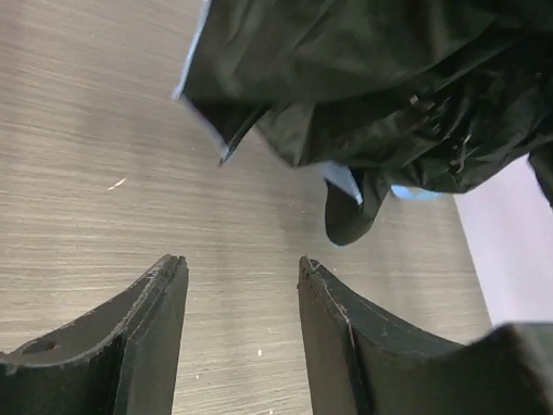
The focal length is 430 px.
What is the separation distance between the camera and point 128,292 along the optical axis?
107 millimetres

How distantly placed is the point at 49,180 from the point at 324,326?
14.90 inches

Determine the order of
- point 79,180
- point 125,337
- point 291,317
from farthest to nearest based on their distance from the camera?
point 291,317, point 79,180, point 125,337

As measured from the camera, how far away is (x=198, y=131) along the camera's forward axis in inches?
21.02

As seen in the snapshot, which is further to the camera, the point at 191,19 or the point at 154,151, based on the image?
the point at 191,19

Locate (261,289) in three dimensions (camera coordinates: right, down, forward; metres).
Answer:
(-0.018, 0.097, 0.502)

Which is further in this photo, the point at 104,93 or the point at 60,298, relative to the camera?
the point at 104,93

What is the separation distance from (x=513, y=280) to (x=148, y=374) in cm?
84.3

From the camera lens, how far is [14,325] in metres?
0.337

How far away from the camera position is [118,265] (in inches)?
16.10

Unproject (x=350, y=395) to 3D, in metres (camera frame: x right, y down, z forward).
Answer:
(0.014, 0.035, 0.079)

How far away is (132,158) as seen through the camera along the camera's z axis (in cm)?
46.3

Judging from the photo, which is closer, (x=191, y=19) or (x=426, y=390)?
(x=426, y=390)

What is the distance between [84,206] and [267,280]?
0.225m

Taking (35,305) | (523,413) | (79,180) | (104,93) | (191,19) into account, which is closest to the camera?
(523,413)

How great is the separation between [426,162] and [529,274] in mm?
497

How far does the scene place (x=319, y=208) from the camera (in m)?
0.617

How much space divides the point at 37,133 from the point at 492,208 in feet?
2.584

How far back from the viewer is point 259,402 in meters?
0.446

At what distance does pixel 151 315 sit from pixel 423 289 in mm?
663

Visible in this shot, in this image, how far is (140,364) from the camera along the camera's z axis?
0.277ft

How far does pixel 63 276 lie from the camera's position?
0.374 m

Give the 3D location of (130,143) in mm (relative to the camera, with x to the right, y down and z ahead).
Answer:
(-163, -71, 469)
